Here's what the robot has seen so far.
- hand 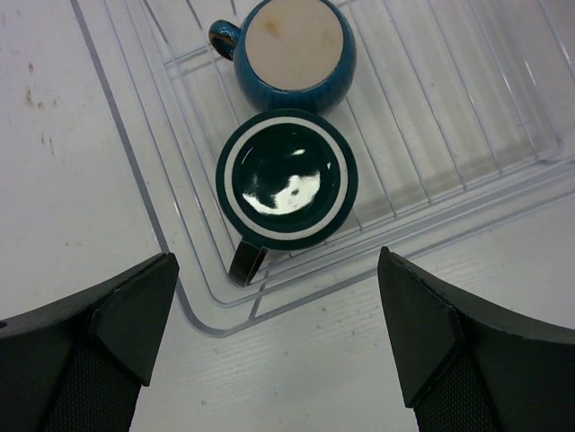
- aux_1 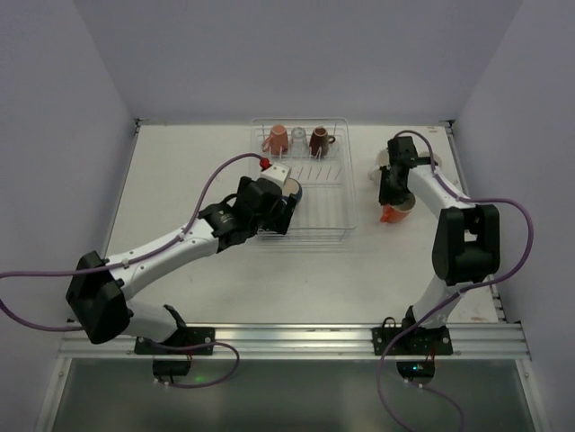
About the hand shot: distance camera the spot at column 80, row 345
I'd say 8.4 cm.
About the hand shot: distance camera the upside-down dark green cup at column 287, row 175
It's roughly 19.6 cm from the lens.
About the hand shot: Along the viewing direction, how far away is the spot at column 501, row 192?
Close to 29.2 cm.
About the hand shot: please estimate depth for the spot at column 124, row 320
10.5 cm.
